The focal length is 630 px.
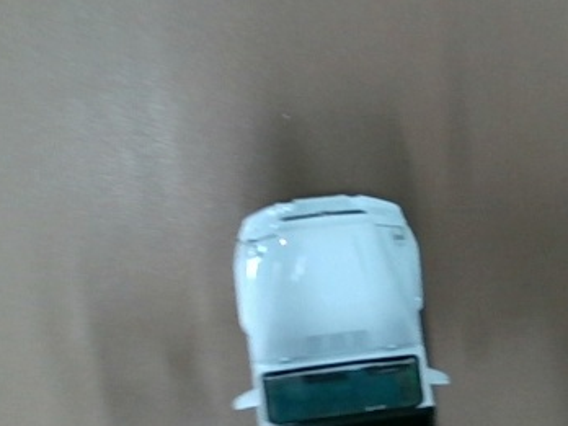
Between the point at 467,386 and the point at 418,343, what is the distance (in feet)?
0.14

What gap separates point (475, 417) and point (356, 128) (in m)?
0.10

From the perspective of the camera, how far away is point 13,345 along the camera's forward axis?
0.20 m

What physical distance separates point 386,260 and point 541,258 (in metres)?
0.06

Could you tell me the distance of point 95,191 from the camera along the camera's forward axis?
19.0cm

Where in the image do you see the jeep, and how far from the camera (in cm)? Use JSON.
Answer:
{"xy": [333, 297], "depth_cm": 16.5}

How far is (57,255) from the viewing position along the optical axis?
19.2 centimetres

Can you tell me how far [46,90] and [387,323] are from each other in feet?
0.38

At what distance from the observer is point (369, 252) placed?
0.17 meters

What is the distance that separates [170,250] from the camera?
192 millimetres

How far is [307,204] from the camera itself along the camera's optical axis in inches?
6.77

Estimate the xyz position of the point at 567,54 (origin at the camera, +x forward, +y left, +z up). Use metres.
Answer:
(0.185, -0.086, 0.048)

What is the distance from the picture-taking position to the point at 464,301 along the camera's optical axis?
194 mm

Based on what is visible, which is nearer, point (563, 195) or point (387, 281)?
point (387, 281)

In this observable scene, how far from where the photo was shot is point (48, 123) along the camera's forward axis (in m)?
0.19

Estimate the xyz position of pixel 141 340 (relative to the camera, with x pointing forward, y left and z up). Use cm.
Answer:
(19.5, 4.3, -3.8)

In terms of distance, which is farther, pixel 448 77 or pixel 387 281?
pixel 448 77
